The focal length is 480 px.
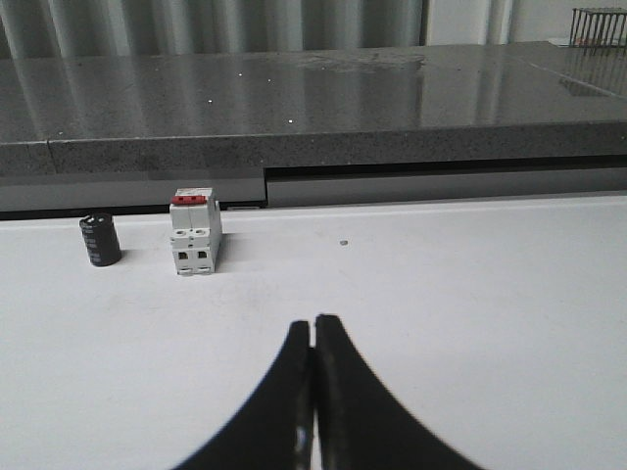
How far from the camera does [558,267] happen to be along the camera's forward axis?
0.457 meters

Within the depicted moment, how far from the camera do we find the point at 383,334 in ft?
1.265

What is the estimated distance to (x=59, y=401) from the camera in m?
0.338

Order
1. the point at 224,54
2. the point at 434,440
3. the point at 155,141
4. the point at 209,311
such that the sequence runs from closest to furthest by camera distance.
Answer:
the point at 434,440 < the point at 209,311 < the point at 155,141 < the point at 224,54

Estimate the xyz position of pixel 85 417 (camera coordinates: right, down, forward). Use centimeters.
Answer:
(-15.0, 13.0, 32.5)

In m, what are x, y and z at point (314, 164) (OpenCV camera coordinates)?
(0.005, -0.067, 0.547)

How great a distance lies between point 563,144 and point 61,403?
1.779 feet

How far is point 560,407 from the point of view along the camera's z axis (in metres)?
0.317

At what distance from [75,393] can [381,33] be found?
928 millimetres

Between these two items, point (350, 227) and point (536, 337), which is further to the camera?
point (350, 227)

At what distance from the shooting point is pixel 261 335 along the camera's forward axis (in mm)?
390

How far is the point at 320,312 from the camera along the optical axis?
16.23 inches

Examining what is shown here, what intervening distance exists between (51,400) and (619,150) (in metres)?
0.604

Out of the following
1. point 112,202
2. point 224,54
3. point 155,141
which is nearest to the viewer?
point 155,141

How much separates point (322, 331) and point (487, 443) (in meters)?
0.244

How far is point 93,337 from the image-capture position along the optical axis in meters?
0.396

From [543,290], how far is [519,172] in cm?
19.7

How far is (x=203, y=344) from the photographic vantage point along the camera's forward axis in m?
0.383

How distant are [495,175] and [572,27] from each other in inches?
23.91

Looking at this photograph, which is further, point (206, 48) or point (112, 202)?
point (206, 48)

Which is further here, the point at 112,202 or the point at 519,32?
the point at 519,32

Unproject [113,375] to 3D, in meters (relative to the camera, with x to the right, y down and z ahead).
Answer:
(-0.145, 0.112, 0.358)

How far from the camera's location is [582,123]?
53.1 cm
